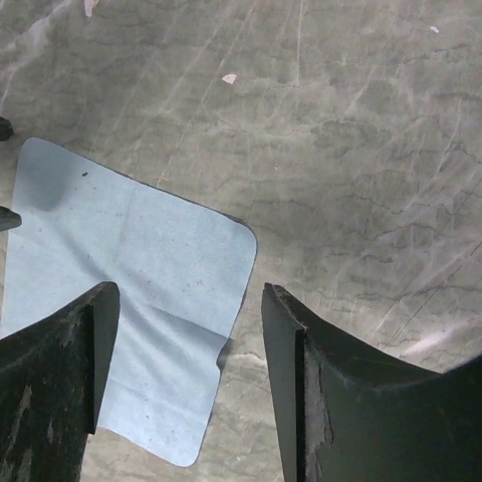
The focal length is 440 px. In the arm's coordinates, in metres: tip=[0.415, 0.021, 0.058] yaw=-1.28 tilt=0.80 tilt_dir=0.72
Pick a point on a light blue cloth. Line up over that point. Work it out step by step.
Light blue cloth: pixel (111, 230)
Where the gripper would land: (236, 265)
Offset right in the picture ≈ -0.064 m
Offset up in the picture ≈ 0.012 m
Picture right, in the arm's axes = (cos(yaw), sin(yaw)) = (cos(-1.28), sin(-1.28)) = (0.287, -0.958)
Picture up, in the arm's axes = (-sin(yaw), cos(yaw)) = (0.958, 0.287)
Move = offset right × picture right + offset up × picture up = -0.064 × (0.287, -0.958) + 0.012 × (0.958, 0.287) = (-0.007, 0.065) m
New position = tip + move = (0.415, 0.021) + (-0.007, 0.065) = (0.408, 0.086) m
Distance to move = √((-0.007)² + 0.065²) = 0.065 m
Lined up before moving (within 0.02 m)? 0.065 ≥ 0.02, so no
